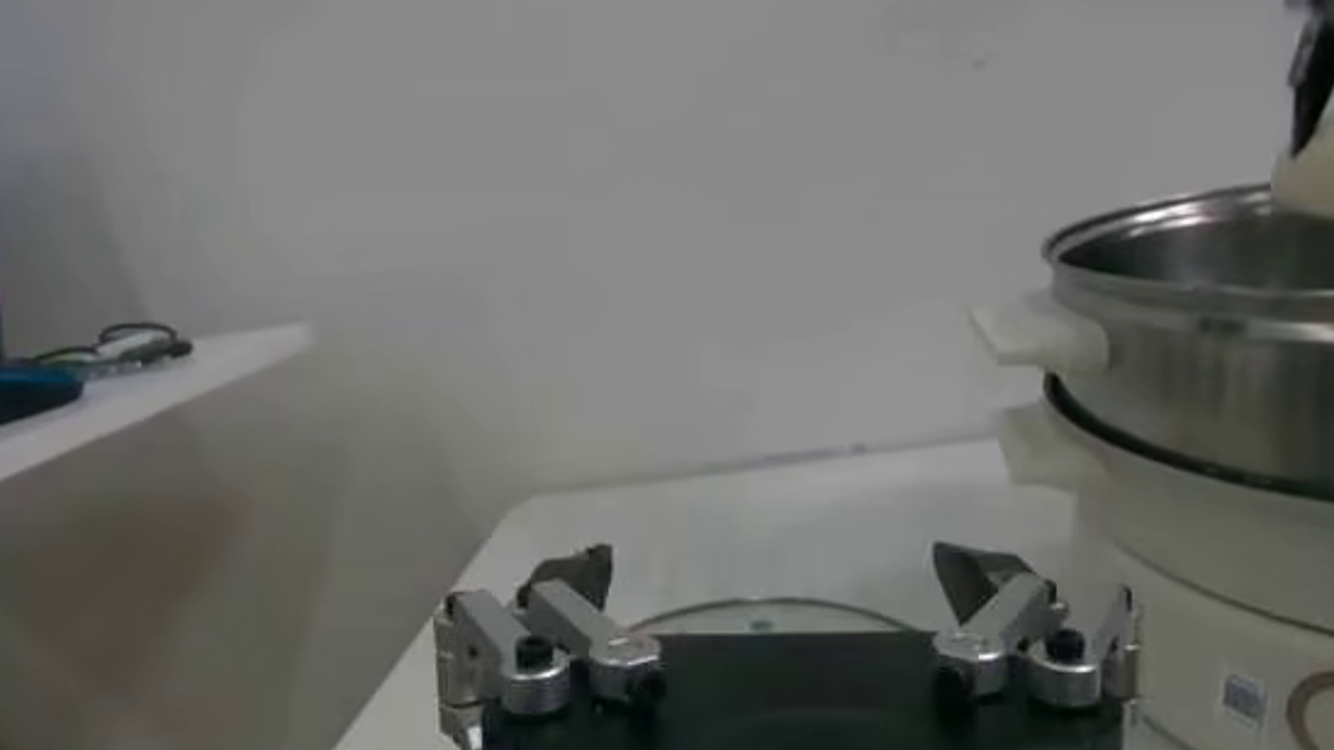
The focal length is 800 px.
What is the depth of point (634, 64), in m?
0.67
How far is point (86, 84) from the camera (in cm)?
70.1
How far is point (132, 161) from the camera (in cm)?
71.9
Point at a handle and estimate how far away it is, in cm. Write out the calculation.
Pixel: (1043, 337)
Endpoints: (982, 333), (1103, 333)
Size in the image = 1103 - 982 = 121 px
Real size ≈ 5.1 cm
Depth = focal length · real size / size in the image = 800 · 5.1 / 121 = 33.7 cm
